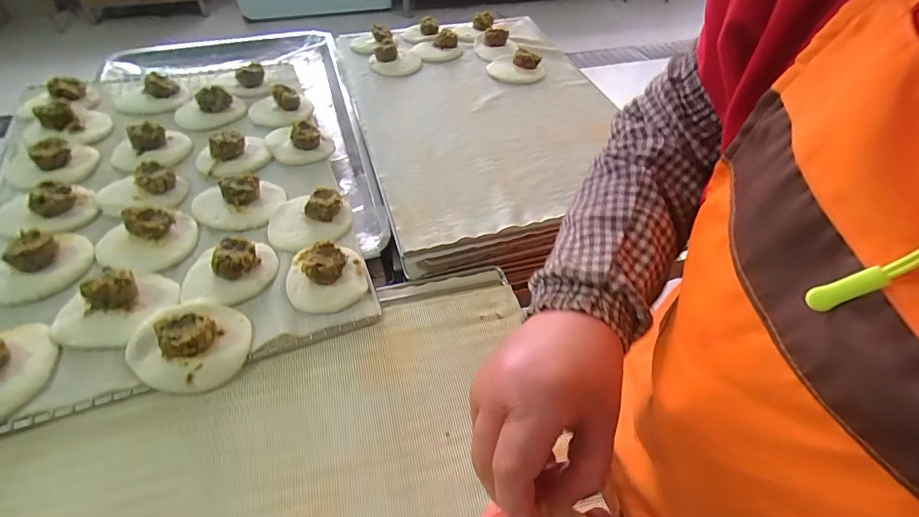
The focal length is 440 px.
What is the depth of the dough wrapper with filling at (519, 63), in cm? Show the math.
Edges: (485, 69), (544, 69)
True size ≈ 10.2 cm
Size in the image = 544 - 485 = 59 px
Distance = focal length · true size / size in the image = 440 · 10.2 / 59 = 76.1 cm
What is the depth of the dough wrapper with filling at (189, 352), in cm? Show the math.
Edges: (126, 346), (251, 346)
True size ≈ 11.4 cm
Size in the image = 251 - 126 = 125 px
Distance = focal length · true size / size in the image = 440 · 11.4 / 125 = 40.1 cm
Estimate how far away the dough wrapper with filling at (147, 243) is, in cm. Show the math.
Edges: (104, 234), (195, 248)
True size ≈ 10.0 cm
Size in the image = √((195 - 104)² + (248 - 234)²) = 92 px
Distance = focal length · true size / size in the image = 440 · 10.0 / 92 = 47.8 cm
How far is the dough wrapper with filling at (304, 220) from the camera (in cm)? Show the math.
Edges: (268, 240), (349, 205)
True size ≈ 10.4 cm
Size in the image = √((349 - 268)² + (240 - 205)²) = 88 px
Distance = focal length · true size / size in the image = 440 · 10.4 / 88 = 52.0 cm
